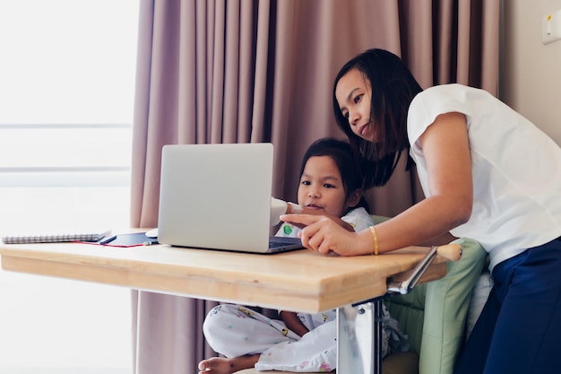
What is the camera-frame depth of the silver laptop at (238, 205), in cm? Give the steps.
Edges: (157, 239), (298, 240)
Physical size across the view ≈ 26.4 cm
Size in pixels = √((298 - 157)² + (240 - 239)²) = 141 px
Focal length ≈ 550 px
Distance = focal length × physical size / size in pixels = 550 × 26.4 / 141 = 103.0 cm
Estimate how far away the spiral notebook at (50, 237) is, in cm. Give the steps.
Edges: (2, 240), (109, 235)
Physical size across the view ≈ 22.5 cm
Size in pixels = √((109 - 2)² + (240 - 235)²) = 107 px
Distance = focal length × physical size / size in pixels = 550 × 22.5 / 107 = 115.7 cm
